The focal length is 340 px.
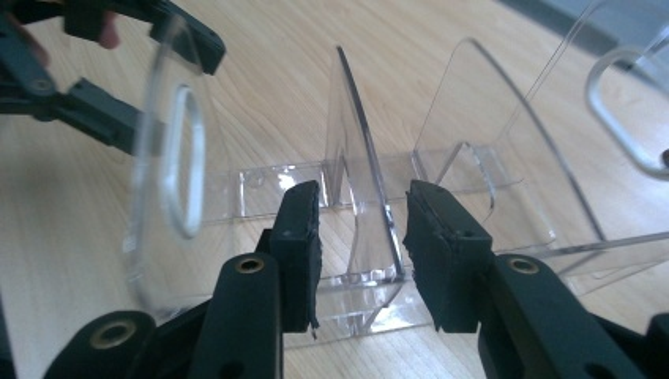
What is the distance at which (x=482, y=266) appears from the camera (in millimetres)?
72

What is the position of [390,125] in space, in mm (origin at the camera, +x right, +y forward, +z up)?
(54, 325, 60)

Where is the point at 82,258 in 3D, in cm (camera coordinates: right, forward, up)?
(-17.8, 24.1, -4.9)

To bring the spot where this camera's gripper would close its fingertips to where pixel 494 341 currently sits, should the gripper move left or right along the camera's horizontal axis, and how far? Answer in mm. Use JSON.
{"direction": "right", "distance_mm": 23}

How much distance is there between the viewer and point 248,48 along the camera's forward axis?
38.1 cm

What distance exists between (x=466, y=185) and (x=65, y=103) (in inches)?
10.44

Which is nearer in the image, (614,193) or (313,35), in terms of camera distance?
(614,193)

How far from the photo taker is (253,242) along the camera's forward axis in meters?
0.253

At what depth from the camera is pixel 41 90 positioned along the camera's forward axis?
0.432ft

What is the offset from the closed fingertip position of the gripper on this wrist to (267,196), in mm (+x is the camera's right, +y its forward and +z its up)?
(-62, 163, 0)

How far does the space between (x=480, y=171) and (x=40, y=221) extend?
34.7 centimetres

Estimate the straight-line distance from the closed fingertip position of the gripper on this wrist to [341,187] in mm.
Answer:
148

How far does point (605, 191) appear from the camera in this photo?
0.952 feet

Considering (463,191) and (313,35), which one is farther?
(313,35)

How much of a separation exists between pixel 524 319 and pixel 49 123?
0.393m

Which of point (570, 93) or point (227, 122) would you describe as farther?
point (570, 93)

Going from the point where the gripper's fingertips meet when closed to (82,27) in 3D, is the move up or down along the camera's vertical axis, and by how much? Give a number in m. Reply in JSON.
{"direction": "up", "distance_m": 0.098}

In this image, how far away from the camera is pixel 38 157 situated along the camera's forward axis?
0.288 m

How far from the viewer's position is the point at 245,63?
366 mm

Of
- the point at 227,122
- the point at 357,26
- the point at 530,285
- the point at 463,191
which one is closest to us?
the point at 530,285

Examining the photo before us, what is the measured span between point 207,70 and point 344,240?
0.148 m

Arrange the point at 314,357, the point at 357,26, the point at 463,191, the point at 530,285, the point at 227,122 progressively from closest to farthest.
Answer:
the point at 530,285 → the point at 314,357 → the point at 463,191 → the point at 227,122 → the point at 357,26

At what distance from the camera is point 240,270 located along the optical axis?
0.067 meters

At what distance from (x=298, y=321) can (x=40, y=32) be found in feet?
1.602

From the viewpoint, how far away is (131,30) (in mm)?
391

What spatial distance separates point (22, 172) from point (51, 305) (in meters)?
0.126

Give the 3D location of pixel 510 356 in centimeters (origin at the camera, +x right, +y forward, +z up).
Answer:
(3.2, 6.2, -3.1)
